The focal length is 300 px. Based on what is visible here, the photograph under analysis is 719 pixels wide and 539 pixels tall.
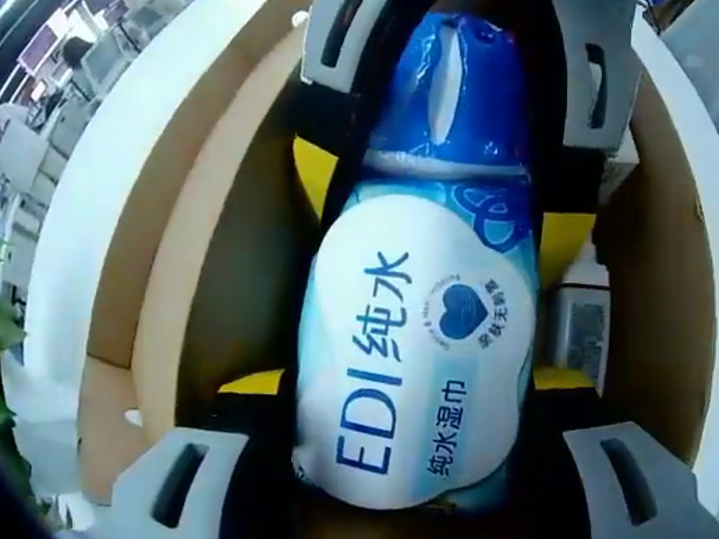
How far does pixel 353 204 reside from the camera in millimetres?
113

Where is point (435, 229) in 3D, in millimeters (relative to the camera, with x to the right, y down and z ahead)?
(24, -13, 92)

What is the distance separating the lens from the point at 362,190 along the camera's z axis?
0.375 feet

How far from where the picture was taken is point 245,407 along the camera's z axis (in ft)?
0.270

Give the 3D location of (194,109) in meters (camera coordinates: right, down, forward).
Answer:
(-0.145, -0.128, 0.194)

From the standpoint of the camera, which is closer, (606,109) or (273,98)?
(606,109)

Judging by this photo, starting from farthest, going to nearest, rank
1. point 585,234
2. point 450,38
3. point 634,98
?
1. point 450,38
2. point 585,234
3. point 634,98

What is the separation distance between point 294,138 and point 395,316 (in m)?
0.078

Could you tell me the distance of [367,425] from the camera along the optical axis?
83 mm

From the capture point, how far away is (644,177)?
0.075 m

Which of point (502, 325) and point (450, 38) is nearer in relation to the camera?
point (502, 325)

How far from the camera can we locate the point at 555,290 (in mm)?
110

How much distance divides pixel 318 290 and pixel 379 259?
0.077ft

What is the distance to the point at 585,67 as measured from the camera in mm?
49

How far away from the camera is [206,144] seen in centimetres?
20.2

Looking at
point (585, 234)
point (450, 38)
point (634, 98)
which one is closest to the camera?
point (634, 98)

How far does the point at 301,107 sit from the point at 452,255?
7.4 centimetres

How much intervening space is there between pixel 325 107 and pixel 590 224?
0.101 meters

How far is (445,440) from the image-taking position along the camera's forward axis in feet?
0.247

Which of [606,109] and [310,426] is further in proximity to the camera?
[310,426]

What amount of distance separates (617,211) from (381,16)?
0.431 feet

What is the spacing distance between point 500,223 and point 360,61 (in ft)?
0.241

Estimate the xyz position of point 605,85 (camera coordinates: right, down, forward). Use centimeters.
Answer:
(6.8, -5.1, 4.9)
